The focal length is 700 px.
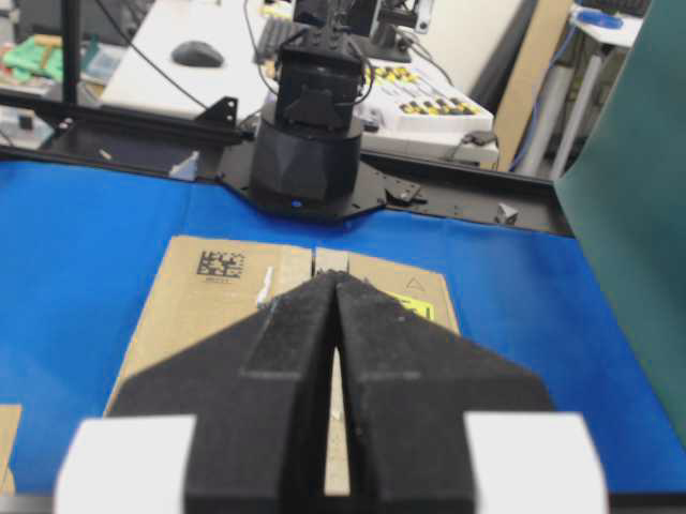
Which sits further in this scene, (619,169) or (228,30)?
(228,30)

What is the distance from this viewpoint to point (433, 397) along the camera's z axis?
0.07 metres

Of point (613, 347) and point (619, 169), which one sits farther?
point (619, 169)

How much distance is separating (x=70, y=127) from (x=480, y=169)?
55.8 cm

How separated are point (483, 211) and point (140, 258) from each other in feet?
1.50

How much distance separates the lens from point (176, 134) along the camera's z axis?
932mm

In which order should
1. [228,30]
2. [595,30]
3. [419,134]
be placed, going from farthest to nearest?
[595,30]
[228,30]
[419,134]

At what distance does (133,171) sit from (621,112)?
1.954 feet

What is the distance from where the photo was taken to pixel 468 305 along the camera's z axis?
2.292 feet

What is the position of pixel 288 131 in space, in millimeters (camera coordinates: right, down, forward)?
(-55, -148, 764)

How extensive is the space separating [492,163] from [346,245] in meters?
0.62

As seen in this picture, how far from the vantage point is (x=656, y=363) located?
2.129 feet

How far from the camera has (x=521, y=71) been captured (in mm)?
2850

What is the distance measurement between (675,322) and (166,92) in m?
0.82

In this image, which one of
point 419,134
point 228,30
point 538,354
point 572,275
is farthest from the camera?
point 228,30

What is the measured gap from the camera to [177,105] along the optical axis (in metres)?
1.07

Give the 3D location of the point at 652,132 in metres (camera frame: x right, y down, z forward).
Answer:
(0.348, -0.149, 0.773)

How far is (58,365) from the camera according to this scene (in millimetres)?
520

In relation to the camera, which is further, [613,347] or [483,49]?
[483,49]

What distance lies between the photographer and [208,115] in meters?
0.97

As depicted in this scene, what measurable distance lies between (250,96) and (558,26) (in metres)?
2.02

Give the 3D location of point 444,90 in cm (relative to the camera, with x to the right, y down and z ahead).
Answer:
(21.5, -35.8, 141.7)

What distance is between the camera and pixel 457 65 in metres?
2.80
